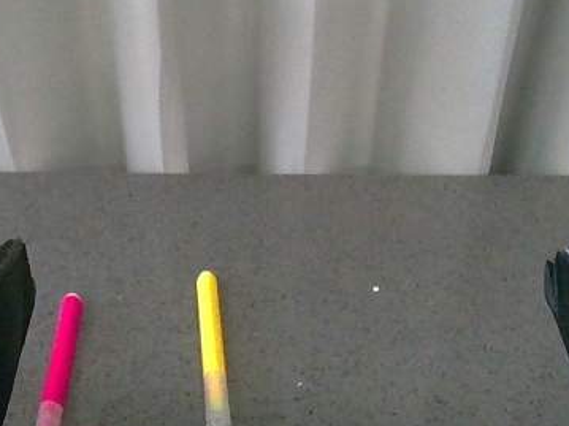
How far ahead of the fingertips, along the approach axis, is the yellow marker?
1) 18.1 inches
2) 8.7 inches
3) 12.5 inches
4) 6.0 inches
2)
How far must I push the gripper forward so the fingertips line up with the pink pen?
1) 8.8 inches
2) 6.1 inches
1)
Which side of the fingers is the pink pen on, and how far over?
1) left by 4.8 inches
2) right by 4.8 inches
1)
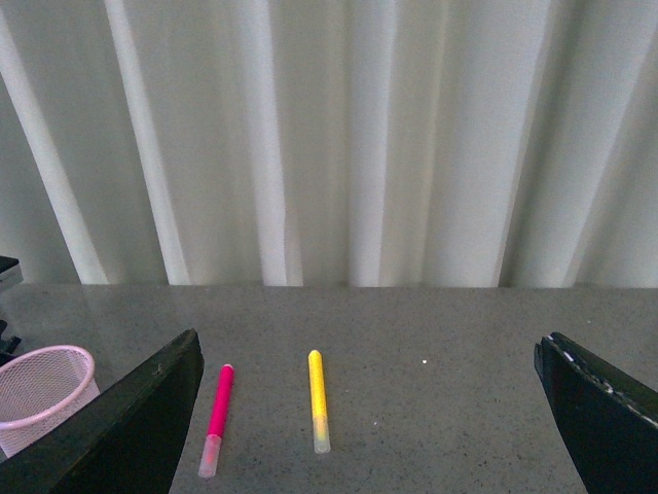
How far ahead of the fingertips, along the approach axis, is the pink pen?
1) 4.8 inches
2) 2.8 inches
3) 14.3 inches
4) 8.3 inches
4)
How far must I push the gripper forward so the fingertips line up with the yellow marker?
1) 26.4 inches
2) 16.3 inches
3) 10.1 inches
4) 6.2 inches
3)
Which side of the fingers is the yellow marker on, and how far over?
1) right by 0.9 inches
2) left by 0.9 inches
2)
